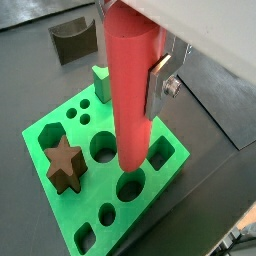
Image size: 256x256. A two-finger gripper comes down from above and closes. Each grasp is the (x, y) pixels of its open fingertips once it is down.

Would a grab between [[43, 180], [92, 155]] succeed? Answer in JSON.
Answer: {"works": true}

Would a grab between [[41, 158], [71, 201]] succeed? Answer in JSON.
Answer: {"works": true}

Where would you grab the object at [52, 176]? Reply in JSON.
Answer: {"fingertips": [[45, 189], [88, 152]]}

